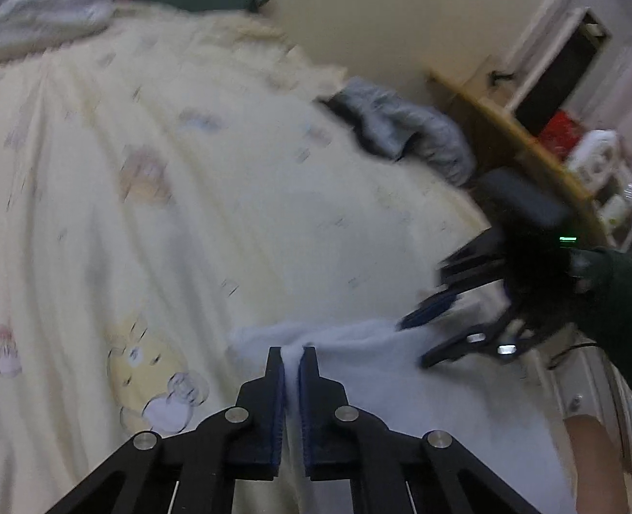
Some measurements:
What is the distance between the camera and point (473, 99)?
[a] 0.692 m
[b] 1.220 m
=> [a]
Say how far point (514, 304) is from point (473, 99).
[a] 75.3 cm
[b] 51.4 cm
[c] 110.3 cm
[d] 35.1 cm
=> [a]
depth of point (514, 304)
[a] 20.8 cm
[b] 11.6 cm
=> [a]
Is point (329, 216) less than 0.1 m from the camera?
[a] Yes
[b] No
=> [b]
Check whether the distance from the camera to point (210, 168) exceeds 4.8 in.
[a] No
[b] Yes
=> [b]
